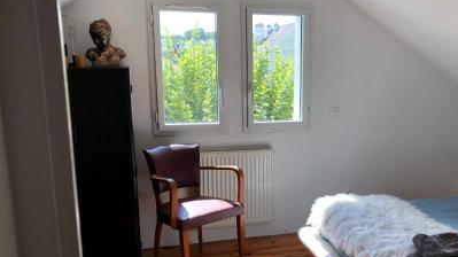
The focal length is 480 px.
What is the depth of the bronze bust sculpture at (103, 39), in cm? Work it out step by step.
Edge pixels: (105, 19), (105, 65)
Actual size ≈ 31.1 cm
Apparent size = 65 - 19 = 46 px
Depth = focal length * actual size / apparent size = 480 * 31.1 / 46 = 324.5 cm
